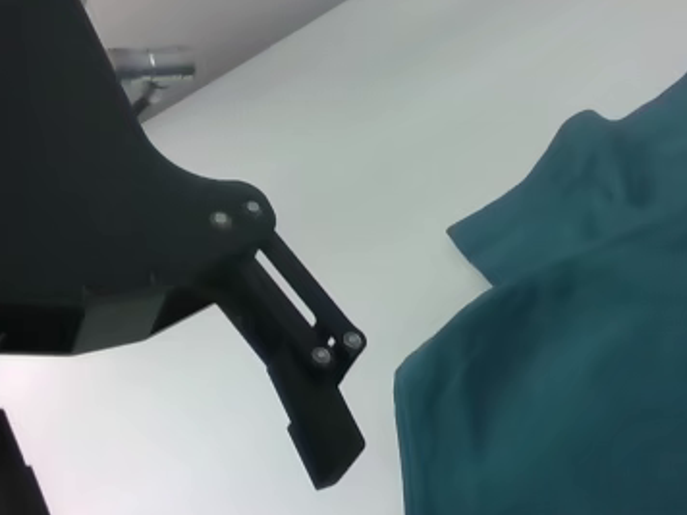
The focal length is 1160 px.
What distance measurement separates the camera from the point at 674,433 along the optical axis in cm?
39.6

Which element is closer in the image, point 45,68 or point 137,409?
point 45,68

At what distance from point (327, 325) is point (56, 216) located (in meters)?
0.065

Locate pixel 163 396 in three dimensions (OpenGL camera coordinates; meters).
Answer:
(-0.084, -0.065, -0.549)

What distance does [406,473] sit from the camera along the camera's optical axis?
0.427 meters

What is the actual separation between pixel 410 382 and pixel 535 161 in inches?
5.72

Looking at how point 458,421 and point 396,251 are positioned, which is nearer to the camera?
point 458,421

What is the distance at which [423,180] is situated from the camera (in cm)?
58.6

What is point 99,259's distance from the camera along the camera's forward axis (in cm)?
25.5

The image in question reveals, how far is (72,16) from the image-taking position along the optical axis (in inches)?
11.35

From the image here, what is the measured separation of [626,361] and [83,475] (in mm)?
253

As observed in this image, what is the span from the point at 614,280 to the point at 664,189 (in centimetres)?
6.2

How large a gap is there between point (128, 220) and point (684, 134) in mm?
325

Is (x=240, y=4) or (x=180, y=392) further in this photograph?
(x=240, y=4)

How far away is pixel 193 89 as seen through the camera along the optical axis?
0.797 m

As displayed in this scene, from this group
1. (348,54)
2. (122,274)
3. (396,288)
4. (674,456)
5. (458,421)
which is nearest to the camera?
(122,274)

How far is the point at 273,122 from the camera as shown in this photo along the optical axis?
70.5 cm

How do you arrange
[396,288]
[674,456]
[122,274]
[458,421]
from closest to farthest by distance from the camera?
[122,274] < [674,456] < [458,421] < [396,288]

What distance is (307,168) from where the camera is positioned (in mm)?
646

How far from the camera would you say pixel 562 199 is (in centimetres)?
52.0

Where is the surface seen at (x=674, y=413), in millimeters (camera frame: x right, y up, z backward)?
(115, -54, -400)

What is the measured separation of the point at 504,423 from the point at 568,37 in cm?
26.9

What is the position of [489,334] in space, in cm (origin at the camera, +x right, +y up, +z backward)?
(5.9, -3.1, -46.7)
